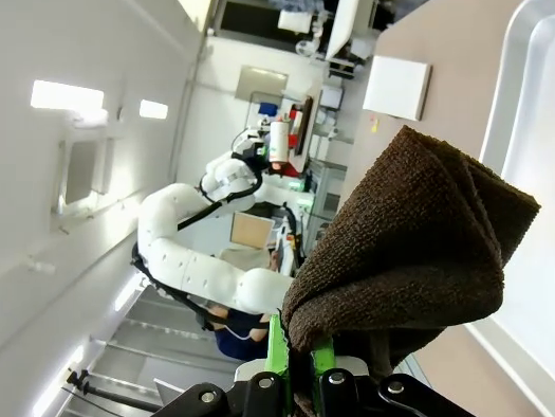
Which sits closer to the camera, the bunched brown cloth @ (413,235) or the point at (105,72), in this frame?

the bunched brown cloth @ (413,235)

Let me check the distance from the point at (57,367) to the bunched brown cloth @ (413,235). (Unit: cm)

approximately 364.9 cm

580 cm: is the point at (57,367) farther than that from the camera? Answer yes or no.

no

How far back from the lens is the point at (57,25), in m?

approximately 2.110 m

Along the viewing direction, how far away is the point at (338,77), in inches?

approximately 229.6 in

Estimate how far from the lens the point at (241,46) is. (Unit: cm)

approximately 579.5 cm

